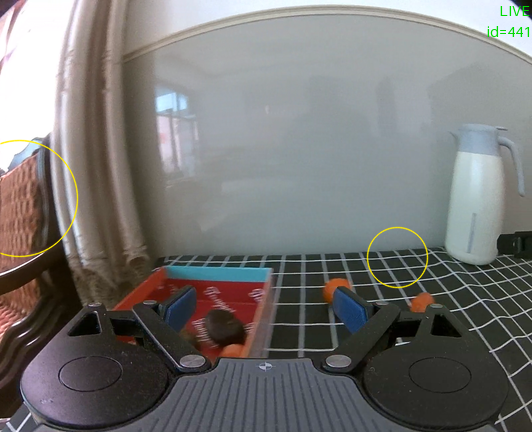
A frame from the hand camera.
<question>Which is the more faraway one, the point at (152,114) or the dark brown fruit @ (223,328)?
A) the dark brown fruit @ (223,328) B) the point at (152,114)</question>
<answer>B</answer>
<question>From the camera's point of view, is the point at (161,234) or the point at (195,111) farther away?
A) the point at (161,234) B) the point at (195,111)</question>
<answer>A</answer>
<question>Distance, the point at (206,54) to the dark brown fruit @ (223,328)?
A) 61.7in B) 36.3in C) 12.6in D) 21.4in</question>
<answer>D</answer>
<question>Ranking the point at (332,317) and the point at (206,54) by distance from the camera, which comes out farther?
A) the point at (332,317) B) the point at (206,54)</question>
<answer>B</answer>
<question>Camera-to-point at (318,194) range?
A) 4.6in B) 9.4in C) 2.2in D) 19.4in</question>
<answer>D</answer>
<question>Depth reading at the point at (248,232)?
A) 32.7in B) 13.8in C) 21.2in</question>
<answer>C</answer>
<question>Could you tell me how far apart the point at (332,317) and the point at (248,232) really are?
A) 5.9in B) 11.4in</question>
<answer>B</answer>
